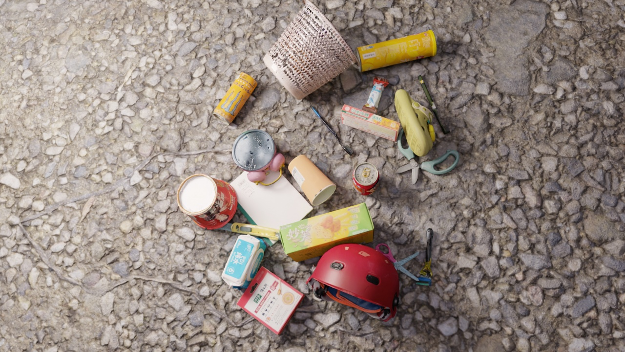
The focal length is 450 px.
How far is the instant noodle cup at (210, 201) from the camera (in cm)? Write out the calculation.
Edges: (176, 201), (237, 201)
Real span parallel to the image plane: about 15.7 cm
Apparent span = 237 - 176 = 61 px
Distance = focal length * real span / apparent span = 450 * 15.7 / 61 = 115.8 cm
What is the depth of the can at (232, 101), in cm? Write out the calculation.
Edges: (250, 75), (220, 119)
Real span parallel to the image plane: about 14.8 cm
Apparent span = sqrt((250 - 220)^2 + (119 - 75)^2) = 53 px
Distance = focal length * real span / apparent span = 450 * 14.8 / 53 = 125.7 cm
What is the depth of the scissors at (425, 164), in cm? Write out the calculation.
Edges: (397, 138), (458, 163)
Real span parallel to the image plane: about 17.2 cm
Apparent span = sqrt((458 - 397)^2 + (163 - 138)^2) = 66 px
Distance = focal length * real span / apparent span = 450 * 17.2 / 66 = 117.3 cm
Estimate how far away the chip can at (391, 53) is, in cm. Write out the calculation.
Edges: (358, 59), (436, 42)
Real span parallel to the image plane: about 22.1 cm
Apparent span = sqrt((436 - 358)^2 + (59 - 42)^2) = 80 px
Distance = focal length * real span / apparent span = 450 * 22.1 / 80 = 124.3 cm
